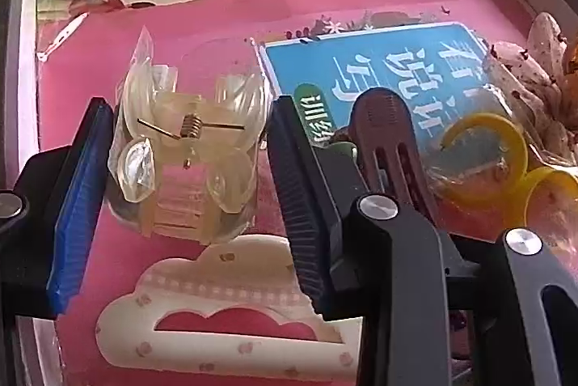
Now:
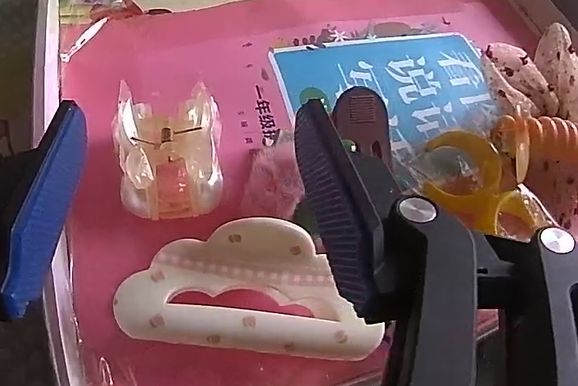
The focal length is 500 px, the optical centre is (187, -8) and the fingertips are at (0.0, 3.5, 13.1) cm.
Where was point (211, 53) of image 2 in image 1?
[197, 48]
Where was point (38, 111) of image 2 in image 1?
[11, 115]
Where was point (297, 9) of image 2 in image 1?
[288, 0]
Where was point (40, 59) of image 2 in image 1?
[13, 59]
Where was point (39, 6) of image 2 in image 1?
[11, 2]
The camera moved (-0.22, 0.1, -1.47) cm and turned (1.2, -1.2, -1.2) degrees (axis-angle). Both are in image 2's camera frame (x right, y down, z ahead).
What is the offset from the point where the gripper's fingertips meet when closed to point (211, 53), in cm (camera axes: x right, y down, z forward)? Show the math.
Same point in image 1: (197, 48)
Lens distortion: small
Corrected for the turn = (197, 48) rotated by (-1.2, 1.2, 1.2) degrees = (206, 59)
Disparity in y = 59 - 53 = 6 px, too small to triangulate
Estimated depth ≈ 22.4 cm
Right of the camera = (x - centre x) · depth / focal length = (211 - 187) · 22.4 / 500 = 1.1 cm
Down from the camera = (y - centre y) · depth / focal length = (53 - (-8)) · 22.4 / 500 = 2.7 cm
Offset = (right, down, depth) - fingertips = (1.1, 2.7, 22.4) - (0.0, 3.5, 13.1) = (1.1, -0.8, 9.3) cm
Would the fingertips close on that exact spot? no
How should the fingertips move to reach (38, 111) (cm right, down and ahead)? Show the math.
Same point in image 1: (11, 115)
Lens distortion: too large to triangulate
Estimated depth ≈ 15.4 cm
Right of the camera ≈ -4.8 cm
Down from the camera ≈ 3.9 cm
Offset = (right, down, depth) - fingertips = (-4.8, 3.9, 15.4) - (0.0, 3.5, 13.1) = (-4.8, 0.4, 2.3) cm
Would the fingertips close on that exact spot? no
